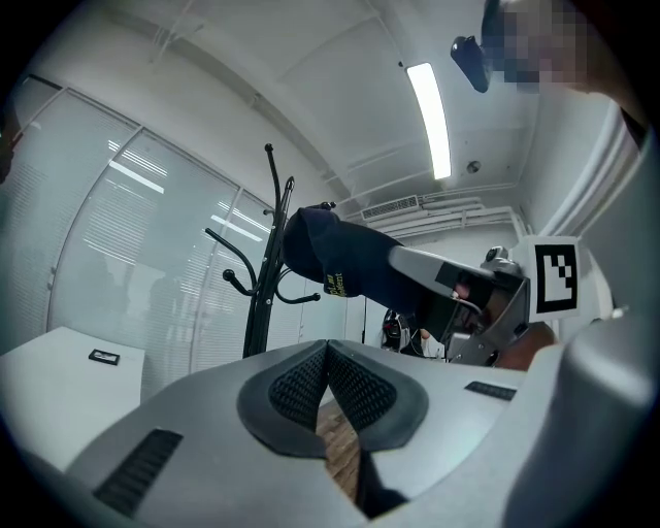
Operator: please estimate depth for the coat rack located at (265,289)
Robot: 1.1 feet
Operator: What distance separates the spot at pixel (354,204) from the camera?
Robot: 9.1 feet
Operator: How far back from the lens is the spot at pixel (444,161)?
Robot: 3.7 feet
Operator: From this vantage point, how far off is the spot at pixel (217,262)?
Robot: 3.5 feet
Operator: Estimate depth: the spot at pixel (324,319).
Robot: 6.9 feet
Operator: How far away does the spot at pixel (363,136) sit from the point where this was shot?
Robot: 5.2 feet
